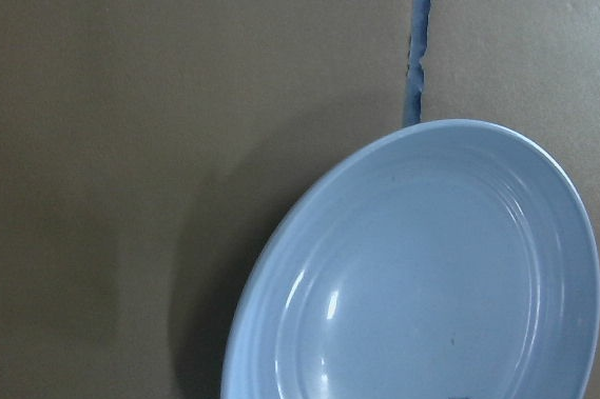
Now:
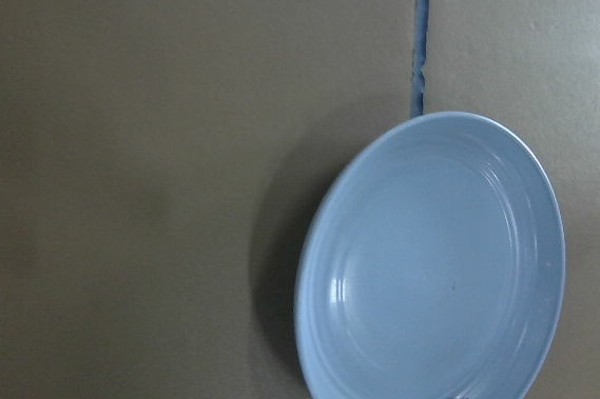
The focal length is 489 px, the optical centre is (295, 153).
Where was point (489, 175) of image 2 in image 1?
[506, 198]
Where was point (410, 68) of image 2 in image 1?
[405, 60]
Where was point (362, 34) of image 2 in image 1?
[340, 14]
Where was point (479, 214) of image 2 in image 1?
[491, 247]
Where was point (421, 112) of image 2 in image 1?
[417, 116]
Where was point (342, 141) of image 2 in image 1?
[310, 156]
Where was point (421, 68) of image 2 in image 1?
[419, 60]
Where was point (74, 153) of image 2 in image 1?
out of view
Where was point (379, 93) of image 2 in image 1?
[362, 92]
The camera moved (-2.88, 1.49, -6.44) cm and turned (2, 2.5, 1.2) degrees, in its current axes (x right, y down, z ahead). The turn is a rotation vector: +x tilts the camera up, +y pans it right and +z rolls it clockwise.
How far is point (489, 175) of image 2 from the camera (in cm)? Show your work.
Same point in image 1: (506, 198)
Lens distortion: small
With the camera's turn undone = (506, 198) rotated by (-2, -2.5, -1.2) degrees = (483, 210)
Shift in y = 210 - 175 = 35 px
Pixels from centre = 210 - 153 = 57 px
Depth = (focal length * move down - pixels from centre * move ahead) / shift = (489 * 1.49 - 57 * (-6.44)) / 35 = (728.61 - (-367.08)) / 35 = 1095.69 / 35 = 31.3 cm
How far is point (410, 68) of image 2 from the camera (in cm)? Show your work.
Same point in image 1: (405, 60)
Lens distortion: small
With the camera's turn undone = (405, 60) rotated by (-2, -2.5, -1.2) degrees = (380, 76)
Shift in x = 380 - 410 = -30 px
Pixels from centre = 380 - 295 = 85 px
Depth = (focal length * move right - pixels from centre * move ahead) / shift = (489 * (-2.88) - 85 * (-6.44)) / (-30) = (-1408.32 - (-547.4)) / (-30) = -860.92 / (-30) = 28.7 cm
